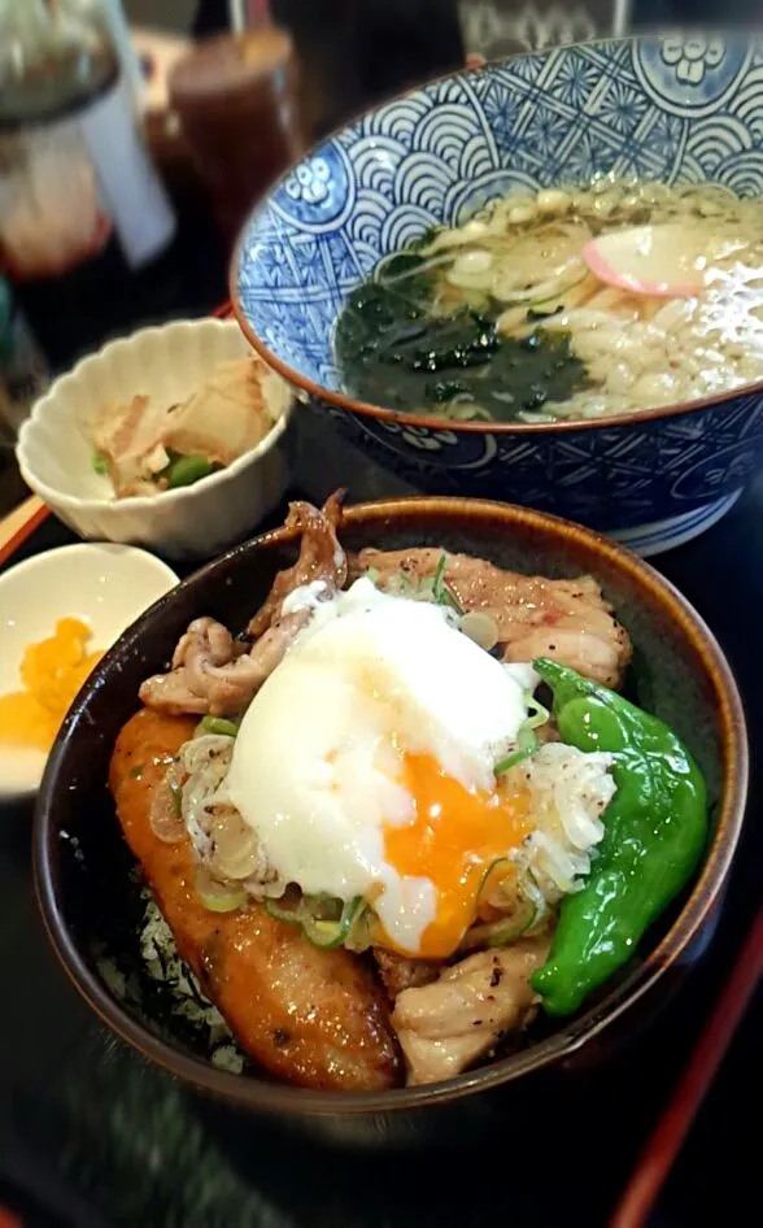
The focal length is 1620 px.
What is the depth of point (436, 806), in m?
0.30
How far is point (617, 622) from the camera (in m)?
0.35
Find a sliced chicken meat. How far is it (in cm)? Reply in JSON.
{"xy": [523, 610], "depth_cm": 35.7}
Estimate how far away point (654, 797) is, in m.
0.31
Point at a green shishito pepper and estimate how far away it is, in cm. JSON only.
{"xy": [628, 837], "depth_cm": 30.6}
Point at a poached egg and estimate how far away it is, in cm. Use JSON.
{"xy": [386, 765], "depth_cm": 30.7}
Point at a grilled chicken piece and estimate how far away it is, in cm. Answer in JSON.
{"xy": [254, 946], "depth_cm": 31.7}
